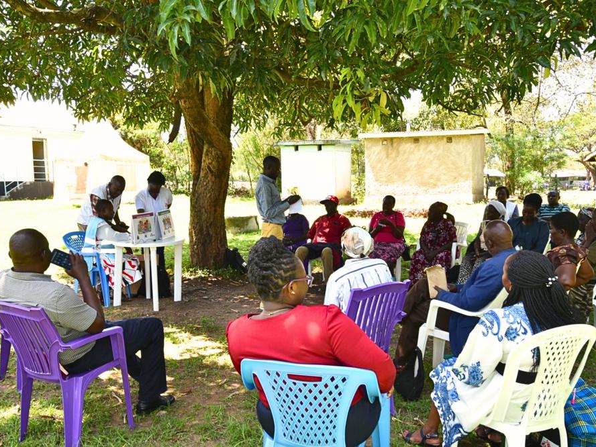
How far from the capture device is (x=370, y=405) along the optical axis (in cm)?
235

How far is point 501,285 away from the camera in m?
3.47

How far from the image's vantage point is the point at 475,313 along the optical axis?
11.6 feet

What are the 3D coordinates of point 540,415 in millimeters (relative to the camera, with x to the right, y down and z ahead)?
(1236, 980, 2488)

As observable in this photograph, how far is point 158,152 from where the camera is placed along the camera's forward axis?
3093cm

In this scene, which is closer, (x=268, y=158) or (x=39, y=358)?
(x=39, y=358)

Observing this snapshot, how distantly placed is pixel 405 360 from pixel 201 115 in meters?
4.07

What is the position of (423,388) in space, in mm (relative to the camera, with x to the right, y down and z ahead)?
(989, 1307, 3857)

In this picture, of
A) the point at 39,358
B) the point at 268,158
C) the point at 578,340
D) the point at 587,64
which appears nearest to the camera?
the point at 578,340

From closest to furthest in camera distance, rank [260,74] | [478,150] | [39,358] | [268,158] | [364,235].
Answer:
[39,358]
[364,235]
[260,74]
[268,158]
[478,150]

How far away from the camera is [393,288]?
3382 mm

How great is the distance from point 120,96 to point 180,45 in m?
3.98

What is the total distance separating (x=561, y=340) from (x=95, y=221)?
5.52 m

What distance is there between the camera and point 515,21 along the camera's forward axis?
370cm

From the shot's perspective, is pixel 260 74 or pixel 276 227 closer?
pixel 260 74

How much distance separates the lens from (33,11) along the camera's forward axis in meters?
5.31

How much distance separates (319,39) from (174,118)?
5530 mm

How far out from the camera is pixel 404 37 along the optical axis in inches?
228

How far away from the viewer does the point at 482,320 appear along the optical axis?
2.53m

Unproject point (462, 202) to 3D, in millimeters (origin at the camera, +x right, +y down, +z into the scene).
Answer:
(6243, -805, 18571)

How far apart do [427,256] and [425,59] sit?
2.66m

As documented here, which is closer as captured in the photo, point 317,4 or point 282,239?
point 317,4

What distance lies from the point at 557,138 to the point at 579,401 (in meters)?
24.3
